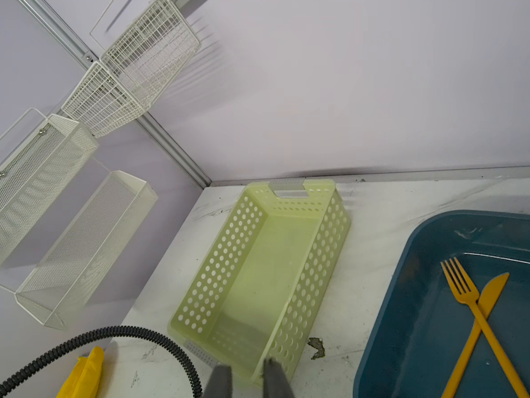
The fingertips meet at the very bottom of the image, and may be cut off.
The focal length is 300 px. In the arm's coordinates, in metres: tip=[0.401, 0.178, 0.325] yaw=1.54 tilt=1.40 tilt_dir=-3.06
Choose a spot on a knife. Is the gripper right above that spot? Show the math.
Knife: at (494, 286)
Going straight down, the gripper lands: below the image
Error right in the image ≈ 0.125 m
Error up in the image ≈ 0.156 m
Image right, in the arm's axes = (cos(yaw), sin(yaw)) = (cos(1.54), sin(1.54)) = (0.031, 1.000)
Image up, in the arm's axes = (-sin(yaw), cos(yaw)) = (-1.000, 0.031)
Move = error right × image right + error up × image up = 0.125 × (0.031, 1.000) + 0.156 × (-1.000, 0.031) = (-0.152, 0.130) m
New position = tip + move = (0.401, 0.178) + (-0.152, 0.130) = (0.249, 0.308) m
Distance to move = √((-0.152)² + 0.130²) = 0.200 m
Lined up (within 0.02 m)? 0.200 ≥ 0.02, so no
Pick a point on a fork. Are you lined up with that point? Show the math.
Fork: at (464, 291)
Going straight down, the gripper lands: below the image
Error right in the image ≈ 0.099 m
Error up in the image ≈ 0.161 m
Image right, in the arm's axes = (cos(yaw), sin(yaw)) = (cos(1.54), sin(1.54)) = (0.031, 1.000)
Image up, in the arm's axes = (-sin(yaw), cos(yaw)) = (-1.000, 0.031)
Move = error right × image right + error up × image up = 0.099 × (0.031, 1.000) + 0.161 × (-1.000, 0.031) = (-0.158, 0.104) m
New position = tip + move = (0.401, 0.178) + (-0.158, 0.104) = (0.243, 0.282) m
Distance to move = √((-0.158)² + 0.104²) = 0.189 m
Lined up (within 0.02 m)? 0.189 ≥ 0.02, so no
